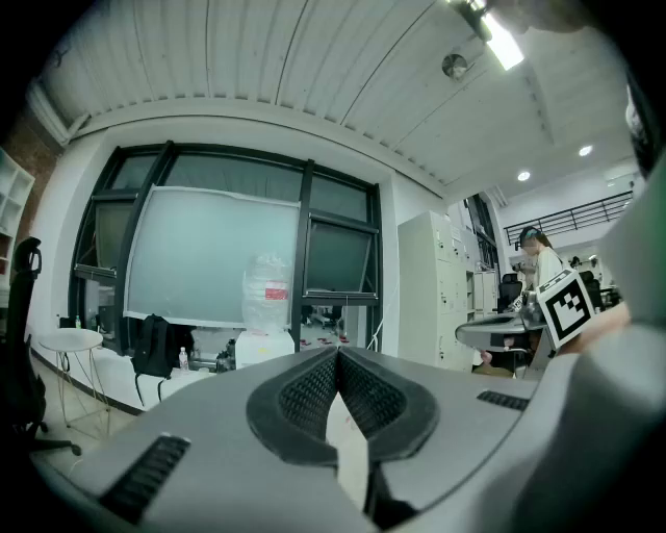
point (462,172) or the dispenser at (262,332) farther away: point (462,172)
